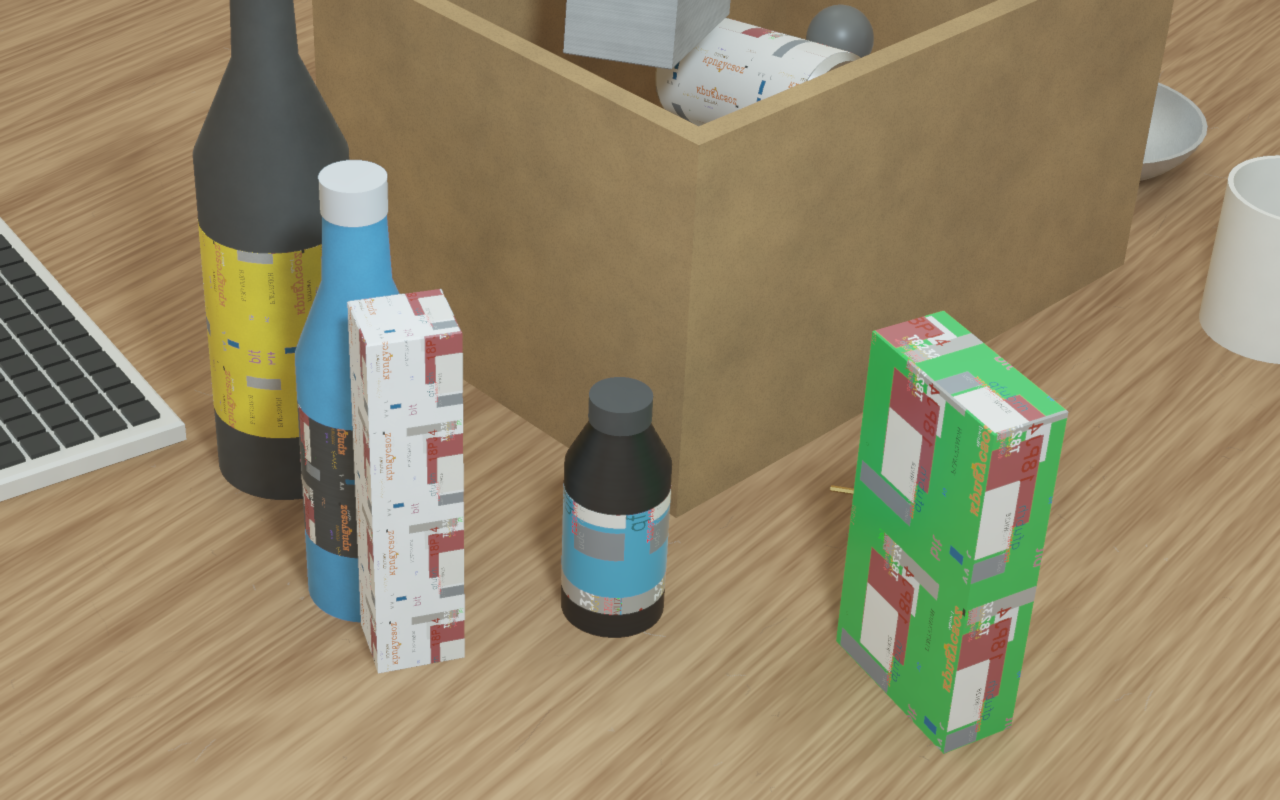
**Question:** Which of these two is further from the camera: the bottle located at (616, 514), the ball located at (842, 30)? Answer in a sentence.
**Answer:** Of the two, the bottle located at (616, 514) and the ball located at (842, 30), the farther is the ball.

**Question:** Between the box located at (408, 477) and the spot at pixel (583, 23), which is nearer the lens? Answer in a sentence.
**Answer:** Measured from the camera, the closer of the spot at pixel (583, 23) and the box located at (408, 477) is the box located at (408, 477).

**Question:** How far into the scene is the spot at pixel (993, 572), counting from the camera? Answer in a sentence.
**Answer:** In camera coordinates, the spot at pixel (993, 572) has a depth of 3.1 ft.

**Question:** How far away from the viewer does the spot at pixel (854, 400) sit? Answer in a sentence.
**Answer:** In camera coordinates, the spot at pixel (854, 400) has a depth of 4.0 ft.

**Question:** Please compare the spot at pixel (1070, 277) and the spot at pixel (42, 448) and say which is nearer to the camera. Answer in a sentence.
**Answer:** Measured from the camera, the closer of the spot at pixel (1070, 277) and the spot at pixel (42, 448) is the spot at pixel (42, 448).

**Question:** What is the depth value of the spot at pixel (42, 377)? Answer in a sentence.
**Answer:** The scene depth at the spot at pixel (42, 377) is 4.0 ft.

